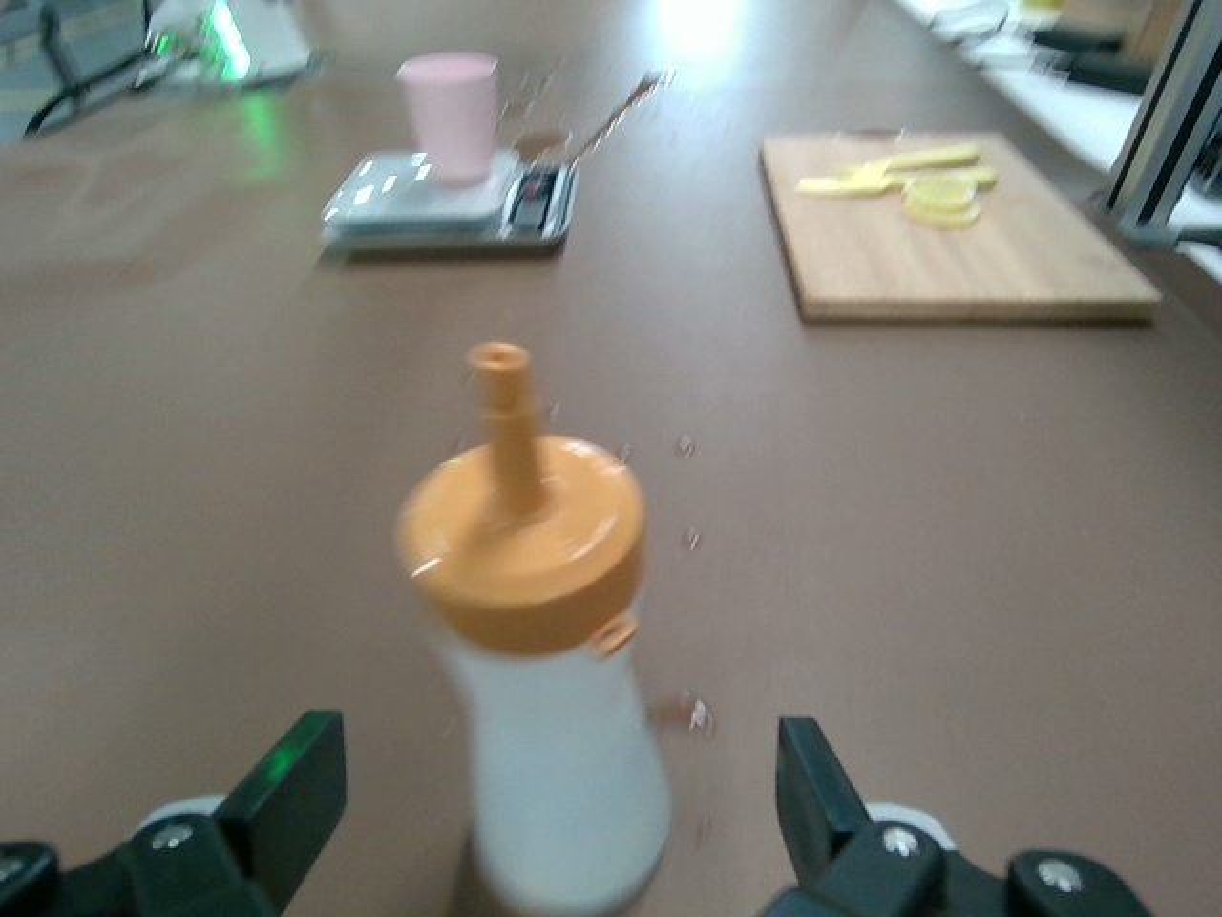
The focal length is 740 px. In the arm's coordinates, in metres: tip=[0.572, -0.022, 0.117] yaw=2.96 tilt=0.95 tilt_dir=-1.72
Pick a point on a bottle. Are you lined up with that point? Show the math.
Bottle: at (556, 767)
Where the gripper would land if lowered straight down: (592, 863)
Gap right in the image ≈ -0.006 m
Gap up in the image ≈ 0.006 m
Image right, in the arm's axes = (cos(yaw), sin(yaw)) = (cos(2.96), sin(2.96)) = (-0.984, 0.181)
Image up, in the arm's axes = (-sin(yaw), cos(yaw)) = (-0.181, -0.984)
Move = gap right * image right + gap up * image up = -0.006 * (-0.984, 0.181) + 0.006 * (-0.181, -0.984) = (0.005, -0.007) m
Goal = tip + move = (0.572, -0.022) + (0.005, -0.007) = (0.577, -0.029) m
Length of the move = sqrt(0.005^2 + (-0.007)^2) = 0.009 m
Lined up (within 0.02 m)? 0.009 < 0.02, so yes
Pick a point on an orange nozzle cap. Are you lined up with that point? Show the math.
Orange nozzle cap: at (520, 537)
Where the gripper would land if lowered straight down: (592, 863)
Gap right in the image ≈ -0.007 m
Gap up in the image ≈ 0.022 m
Image right, in the arm's axes = (cos(yaw), sin(yaw)) = (cos(2.96), sin(2.96)) = (-0.984, 0.181)
Image up, in the arm's axes = (-sin(yaw), cos(yaw)) = (-0.181, -0.984)
Move = gap right * image right + gap up * image up = -0.007 * (-0.984, 0.181) + 0.022 * (-0.181, -0.984) = (0.003, -0.023) m
Goal = tip + move = (0.572, -0.022) + (0.003, -0.023) = (0.575, -0.045) m
Length of the move = sqrt(0.003^2 + (-0.023)^2) = 0.023 m
Lined up (within 0.02 m)? 0.023 >= 0.02, so no
